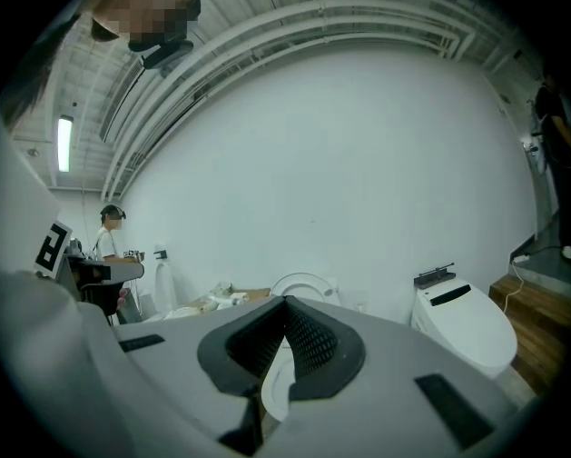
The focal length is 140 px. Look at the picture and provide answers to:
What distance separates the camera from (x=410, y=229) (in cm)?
64.7

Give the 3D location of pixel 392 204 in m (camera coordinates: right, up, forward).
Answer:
(0.625, 0.142, 0.676)

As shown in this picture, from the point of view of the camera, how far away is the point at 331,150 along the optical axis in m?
0.763

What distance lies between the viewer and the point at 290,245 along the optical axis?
0.866 m

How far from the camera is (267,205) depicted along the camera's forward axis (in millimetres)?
902

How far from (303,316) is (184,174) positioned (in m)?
1.618

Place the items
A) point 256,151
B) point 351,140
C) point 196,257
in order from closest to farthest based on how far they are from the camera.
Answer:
point 351,140 < point 256,151 < point 196,257

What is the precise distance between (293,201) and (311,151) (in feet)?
1.134

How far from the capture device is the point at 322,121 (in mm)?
765

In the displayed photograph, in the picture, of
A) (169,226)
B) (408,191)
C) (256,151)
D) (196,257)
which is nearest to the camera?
(408,191)

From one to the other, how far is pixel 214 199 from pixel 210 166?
12.22 inches

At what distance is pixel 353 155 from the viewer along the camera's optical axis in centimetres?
72.7

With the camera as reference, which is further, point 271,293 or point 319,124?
point 319,124

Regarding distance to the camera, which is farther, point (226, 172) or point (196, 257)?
point (196, 257)

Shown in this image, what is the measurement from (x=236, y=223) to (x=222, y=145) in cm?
68.5

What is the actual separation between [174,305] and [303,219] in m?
1.483

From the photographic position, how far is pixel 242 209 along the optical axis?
959 mm

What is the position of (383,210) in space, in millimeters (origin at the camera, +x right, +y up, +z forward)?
(569, 109, 695)

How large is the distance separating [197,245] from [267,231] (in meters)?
0.729

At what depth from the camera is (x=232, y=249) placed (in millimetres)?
1000

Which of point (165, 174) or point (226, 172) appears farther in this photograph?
point (165, 174)

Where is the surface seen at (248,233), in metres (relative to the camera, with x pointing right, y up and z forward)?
(-0.264, -0.029, 0.954)

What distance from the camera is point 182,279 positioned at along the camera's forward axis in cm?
123.4
